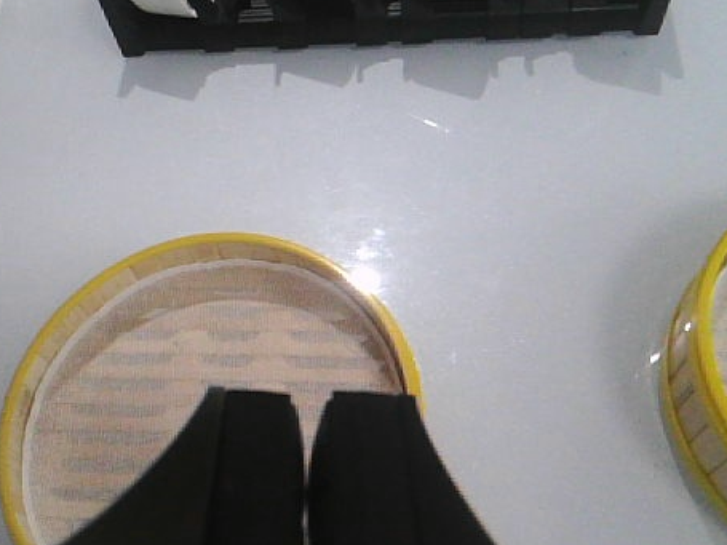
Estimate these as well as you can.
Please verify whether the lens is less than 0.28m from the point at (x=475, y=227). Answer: Nope.
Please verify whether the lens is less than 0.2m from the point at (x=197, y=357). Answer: Nope.
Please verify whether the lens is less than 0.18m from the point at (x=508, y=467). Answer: Nope.
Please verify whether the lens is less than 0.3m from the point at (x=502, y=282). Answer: Nope.
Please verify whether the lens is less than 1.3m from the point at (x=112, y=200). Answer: Yep.
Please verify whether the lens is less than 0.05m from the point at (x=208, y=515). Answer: Nope.
